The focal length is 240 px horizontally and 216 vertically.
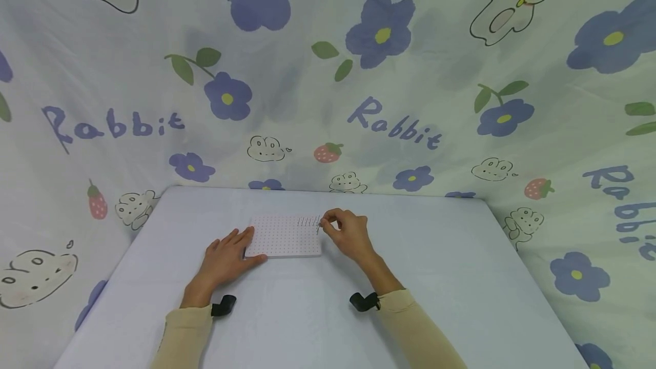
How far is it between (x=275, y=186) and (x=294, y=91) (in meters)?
0.338

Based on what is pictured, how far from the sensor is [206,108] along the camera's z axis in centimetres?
51.2

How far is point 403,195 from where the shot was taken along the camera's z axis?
793 mm

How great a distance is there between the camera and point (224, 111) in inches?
19.43

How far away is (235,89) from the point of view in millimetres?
458

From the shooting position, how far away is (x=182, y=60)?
43.2 cm

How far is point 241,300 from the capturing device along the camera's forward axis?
50.3 cm

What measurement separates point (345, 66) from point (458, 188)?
0.558 metres

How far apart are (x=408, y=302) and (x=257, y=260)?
1.098 ft

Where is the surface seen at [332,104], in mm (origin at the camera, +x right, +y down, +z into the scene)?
(-13, -190, 513)

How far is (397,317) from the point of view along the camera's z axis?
41.5 cm

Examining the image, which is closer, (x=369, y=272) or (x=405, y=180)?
(x=369, y=272)

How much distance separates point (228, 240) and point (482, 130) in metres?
0.679

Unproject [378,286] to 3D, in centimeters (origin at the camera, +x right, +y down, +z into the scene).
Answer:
(7.4, 21.0, 44.3)

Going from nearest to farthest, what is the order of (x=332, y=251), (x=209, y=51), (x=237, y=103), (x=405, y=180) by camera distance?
(x=209, y=51)
(x=237, y=103)
(x=332, y=251)
(x=405, y=180)

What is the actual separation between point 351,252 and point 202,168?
471 mm

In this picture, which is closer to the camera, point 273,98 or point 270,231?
point 273,98

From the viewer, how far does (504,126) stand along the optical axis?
0.567 metres

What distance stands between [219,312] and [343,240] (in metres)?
0.283

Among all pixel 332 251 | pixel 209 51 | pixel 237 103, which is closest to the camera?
pixel 209 51

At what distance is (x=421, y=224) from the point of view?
28.44 inches

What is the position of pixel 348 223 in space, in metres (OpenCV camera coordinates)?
(0.020, 0.089, 0.488)

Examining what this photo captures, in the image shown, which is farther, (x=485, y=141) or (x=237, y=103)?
(x=485, y=141)
